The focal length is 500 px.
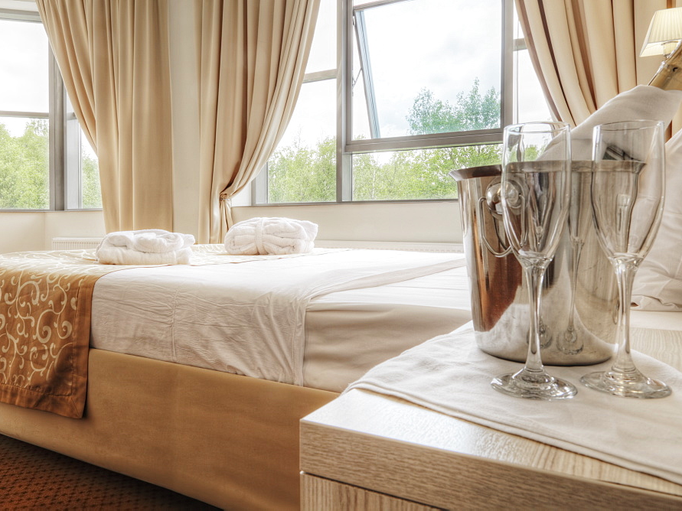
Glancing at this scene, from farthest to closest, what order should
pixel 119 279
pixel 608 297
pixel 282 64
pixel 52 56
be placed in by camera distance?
1. pixel 52 56
2. pixel 282 64
3. pixel 119 279
4. pixel 608 297

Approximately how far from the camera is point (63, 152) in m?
4.68

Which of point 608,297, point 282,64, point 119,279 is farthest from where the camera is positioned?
point 282,64

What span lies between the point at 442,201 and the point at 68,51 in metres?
3.44

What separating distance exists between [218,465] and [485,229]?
3.19 feet

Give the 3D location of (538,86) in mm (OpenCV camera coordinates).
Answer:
(1252, -1071, 3179)

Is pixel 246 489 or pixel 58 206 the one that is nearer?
pixel 246 489

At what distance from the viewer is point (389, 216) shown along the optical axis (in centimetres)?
341

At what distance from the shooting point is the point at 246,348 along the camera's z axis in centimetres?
118

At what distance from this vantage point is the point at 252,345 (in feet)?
3.85

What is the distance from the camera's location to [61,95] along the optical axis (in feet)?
15.4

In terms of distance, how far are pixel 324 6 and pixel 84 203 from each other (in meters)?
2.93

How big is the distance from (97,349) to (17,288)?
389 millimetres

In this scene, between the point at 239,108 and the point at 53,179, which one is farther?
the point at 53,179

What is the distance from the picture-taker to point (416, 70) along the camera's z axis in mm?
3549

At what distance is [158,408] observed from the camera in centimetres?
129

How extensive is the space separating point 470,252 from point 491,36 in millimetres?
3182

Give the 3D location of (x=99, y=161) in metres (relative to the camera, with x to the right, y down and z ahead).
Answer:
(-2.03, -0.80, 4.14)

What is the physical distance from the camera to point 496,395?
40 cm

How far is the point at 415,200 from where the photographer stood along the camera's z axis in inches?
133

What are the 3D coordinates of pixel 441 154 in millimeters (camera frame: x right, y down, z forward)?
(693, -697, 3455)

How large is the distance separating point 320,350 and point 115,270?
789mm

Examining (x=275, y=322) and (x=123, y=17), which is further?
(x=123, y=17)
